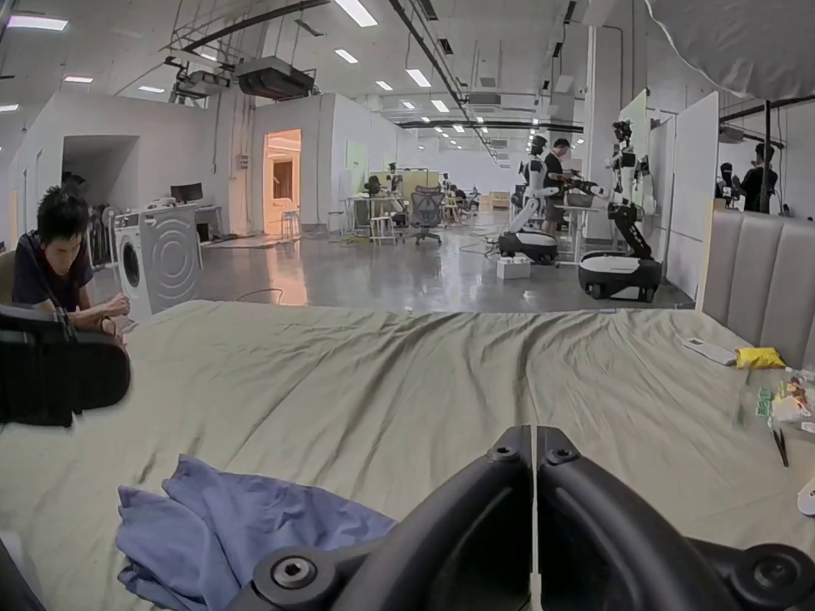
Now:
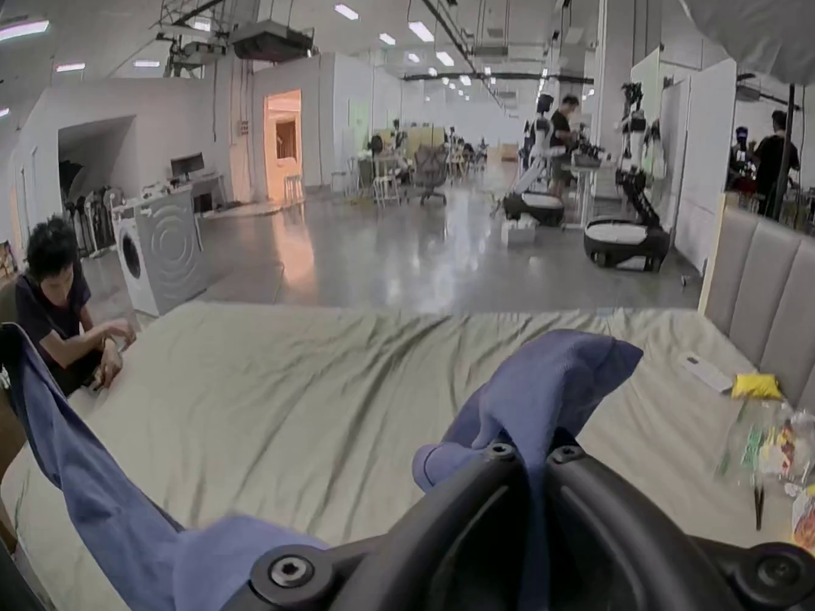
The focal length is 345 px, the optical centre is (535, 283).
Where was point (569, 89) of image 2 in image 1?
[559, 136]
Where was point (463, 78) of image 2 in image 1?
[456, 126]
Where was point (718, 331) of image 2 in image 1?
[716, 322]
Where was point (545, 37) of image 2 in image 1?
[535, 86]
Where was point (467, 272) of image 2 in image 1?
[464, 302]
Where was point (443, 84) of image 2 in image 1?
[436, 133]
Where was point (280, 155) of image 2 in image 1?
[277, 195]
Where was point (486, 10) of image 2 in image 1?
[480, 60]
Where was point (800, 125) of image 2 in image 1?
[782, 160]
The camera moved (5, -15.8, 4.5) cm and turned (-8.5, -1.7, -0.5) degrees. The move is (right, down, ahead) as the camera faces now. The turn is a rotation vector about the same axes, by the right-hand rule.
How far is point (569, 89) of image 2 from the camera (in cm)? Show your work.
In image 1: (559, 136)
Lens distortion: too large to triangulate
Depth ≈ 616.2 cm
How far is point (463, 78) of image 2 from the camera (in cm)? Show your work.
In image 1: (456, 126)
Lens distortion: too large to triangulate
Depth ≈ 613.0 cm
